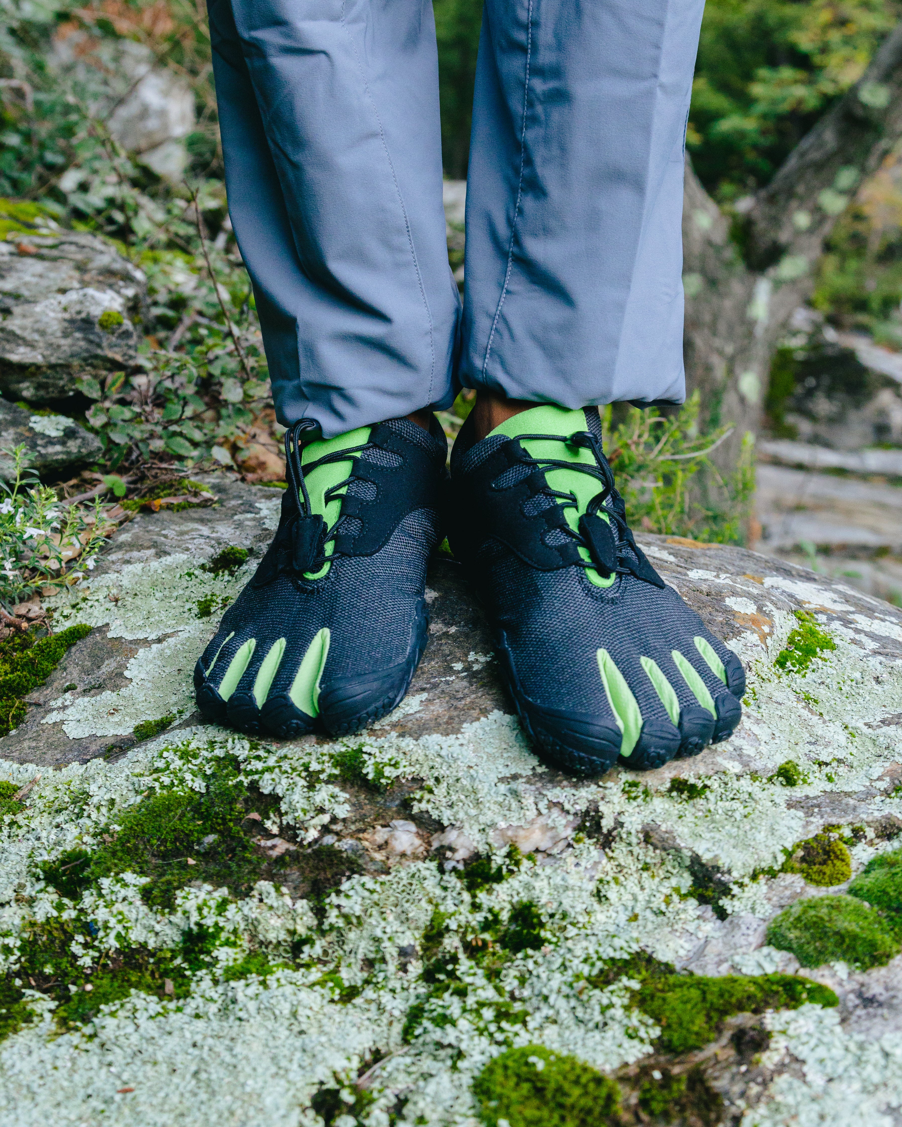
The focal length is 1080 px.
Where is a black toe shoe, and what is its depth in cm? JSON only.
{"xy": [581, 602], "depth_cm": 50.0}
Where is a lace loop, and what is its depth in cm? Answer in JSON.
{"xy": [604, 499], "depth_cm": 54.1}
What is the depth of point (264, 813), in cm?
46.1
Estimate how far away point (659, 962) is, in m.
0.415
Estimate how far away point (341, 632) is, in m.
0.493
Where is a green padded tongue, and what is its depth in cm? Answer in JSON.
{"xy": [559, 453], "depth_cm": 54.1}
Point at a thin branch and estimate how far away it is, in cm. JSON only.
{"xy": [217, 285], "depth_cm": 84.8}
